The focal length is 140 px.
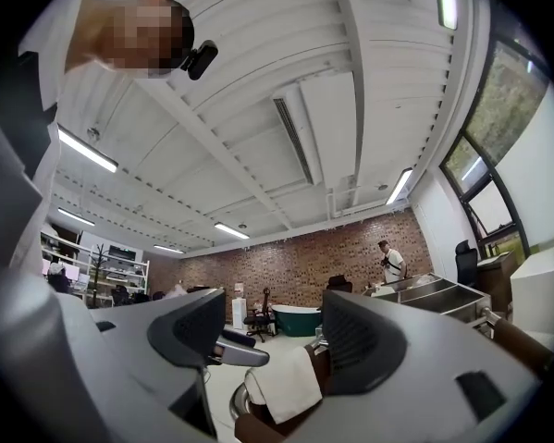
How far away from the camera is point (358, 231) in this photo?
3532 millimetres

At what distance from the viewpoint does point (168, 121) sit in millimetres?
1154

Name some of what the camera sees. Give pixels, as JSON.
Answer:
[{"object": "cloth", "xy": [285, 382]}, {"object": "rail", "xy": [238, 401]}]

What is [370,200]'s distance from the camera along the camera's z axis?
130.49 inches

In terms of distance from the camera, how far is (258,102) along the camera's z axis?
3.919 feet

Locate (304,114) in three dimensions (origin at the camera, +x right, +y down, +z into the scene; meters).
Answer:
(0.276, -1.037, 1.136)

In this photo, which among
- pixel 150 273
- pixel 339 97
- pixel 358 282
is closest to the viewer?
pixel 339 97

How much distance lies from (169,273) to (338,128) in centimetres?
813.6

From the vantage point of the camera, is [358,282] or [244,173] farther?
[358,282]

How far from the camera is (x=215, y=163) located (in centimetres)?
189.3

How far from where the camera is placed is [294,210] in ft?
11.335

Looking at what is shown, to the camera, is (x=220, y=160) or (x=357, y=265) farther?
(x=357, y=265)

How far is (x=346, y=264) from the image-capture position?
340.0 centimetres

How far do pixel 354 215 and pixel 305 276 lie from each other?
2.137m

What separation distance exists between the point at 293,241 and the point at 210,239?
9.989ft

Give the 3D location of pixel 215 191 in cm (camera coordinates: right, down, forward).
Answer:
(-117.5, -56.7, 251.5)

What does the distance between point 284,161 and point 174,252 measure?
608.3cm

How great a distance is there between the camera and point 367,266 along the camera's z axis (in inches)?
124.45
